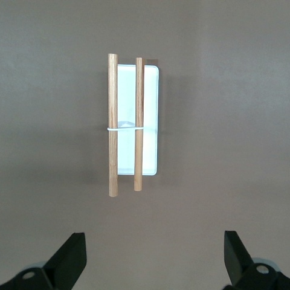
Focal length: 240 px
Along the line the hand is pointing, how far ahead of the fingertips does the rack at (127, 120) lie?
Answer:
The fingertips would draw even with the rack at (127, 120) after a forward move of 34.9 cm.
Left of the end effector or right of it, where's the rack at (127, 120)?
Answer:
Relative to the gripper, the rack at (127, 120) is on the left.
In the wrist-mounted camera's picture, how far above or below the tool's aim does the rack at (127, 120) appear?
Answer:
For the arm to point straight at the rack at (127, 120), its up/down shift in the gripper's own frame is 9.0 cm up.
